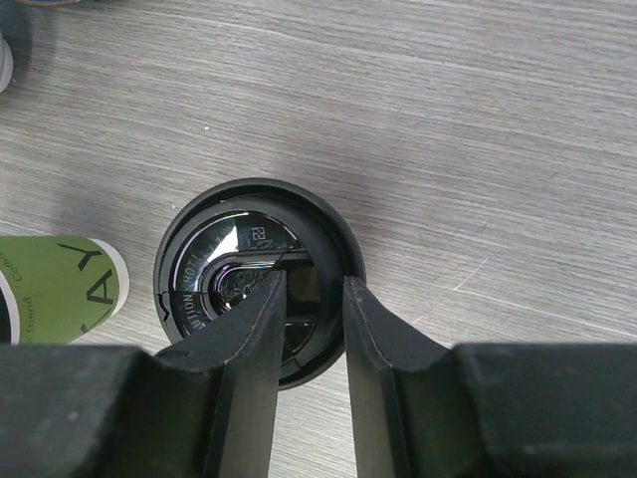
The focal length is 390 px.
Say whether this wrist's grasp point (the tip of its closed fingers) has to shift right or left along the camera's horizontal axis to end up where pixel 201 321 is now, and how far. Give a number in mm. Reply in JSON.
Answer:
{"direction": "left", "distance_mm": 47}

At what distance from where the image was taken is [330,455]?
26.4cm

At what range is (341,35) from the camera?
0.234 m

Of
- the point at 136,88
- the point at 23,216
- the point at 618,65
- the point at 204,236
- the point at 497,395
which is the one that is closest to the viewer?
the point at 497,395

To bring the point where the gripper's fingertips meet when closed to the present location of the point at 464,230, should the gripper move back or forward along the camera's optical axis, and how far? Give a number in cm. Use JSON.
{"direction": "forward", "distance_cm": 8.3}

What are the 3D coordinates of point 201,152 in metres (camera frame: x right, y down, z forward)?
(-0.079, -0.057, 0.259)

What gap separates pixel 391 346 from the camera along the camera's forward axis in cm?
8.0

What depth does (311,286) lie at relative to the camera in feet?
0.507

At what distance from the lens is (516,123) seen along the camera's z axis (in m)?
0.221

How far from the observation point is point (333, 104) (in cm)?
23.9

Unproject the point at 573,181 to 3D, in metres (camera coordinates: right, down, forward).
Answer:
(0.144, -0.032, 0.219)

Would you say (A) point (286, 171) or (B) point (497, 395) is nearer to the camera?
(B) point (497, 395)

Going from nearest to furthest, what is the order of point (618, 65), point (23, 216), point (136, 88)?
point (618, 65)
point (136, 88)
point (23, 216)

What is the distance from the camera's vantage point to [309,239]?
15.1cm

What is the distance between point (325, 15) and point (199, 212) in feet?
0.504

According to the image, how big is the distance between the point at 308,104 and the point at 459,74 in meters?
0.091

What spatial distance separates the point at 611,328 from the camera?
0.223 metres

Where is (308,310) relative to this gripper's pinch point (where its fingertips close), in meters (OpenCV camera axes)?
(-0.002, 0.010, 0.005)

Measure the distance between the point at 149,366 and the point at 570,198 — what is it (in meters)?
0.245

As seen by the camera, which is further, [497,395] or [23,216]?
[23,216]

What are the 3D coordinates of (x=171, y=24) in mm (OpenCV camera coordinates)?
(-97, -141, 254)

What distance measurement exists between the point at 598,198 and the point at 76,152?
1.113ft

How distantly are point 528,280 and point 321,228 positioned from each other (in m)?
0.144

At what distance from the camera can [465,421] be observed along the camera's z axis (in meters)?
0.035

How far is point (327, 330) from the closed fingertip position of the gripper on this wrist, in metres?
0.019

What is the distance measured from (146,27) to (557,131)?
265 millimetres
